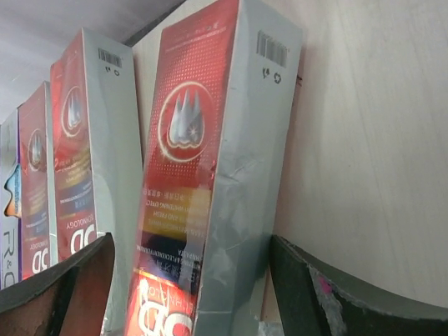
1. Would turning the camera right reduce the error in centring the cream board at pixel (372, 195)?
a. yes
b. no
a.
2. After spinning the image half a turn, is the cream board at pixel (372, 195) on the left-hand side?
a. yes
b. no
a.
